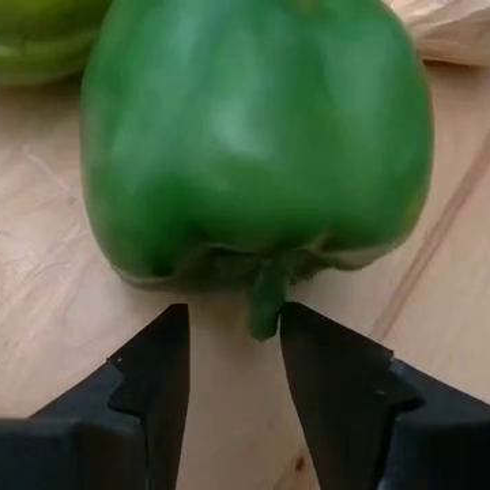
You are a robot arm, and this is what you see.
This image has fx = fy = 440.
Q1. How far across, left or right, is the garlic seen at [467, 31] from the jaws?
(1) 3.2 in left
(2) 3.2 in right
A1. (2)

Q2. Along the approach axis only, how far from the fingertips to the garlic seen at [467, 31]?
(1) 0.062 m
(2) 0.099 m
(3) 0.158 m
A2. (1)

